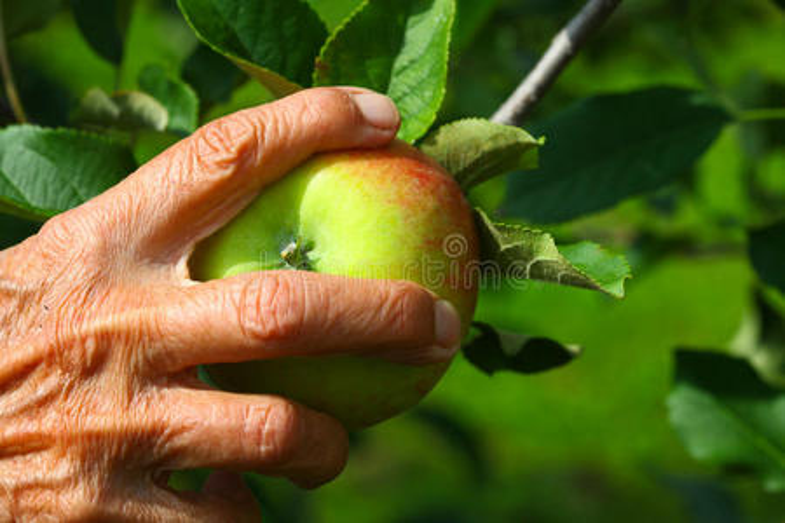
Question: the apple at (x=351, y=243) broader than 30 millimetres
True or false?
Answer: True

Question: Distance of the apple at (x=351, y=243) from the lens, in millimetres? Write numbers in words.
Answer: Three hundred thirteen millimetres

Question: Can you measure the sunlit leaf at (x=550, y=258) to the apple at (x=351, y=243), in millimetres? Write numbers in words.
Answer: Forty-seven millimetres

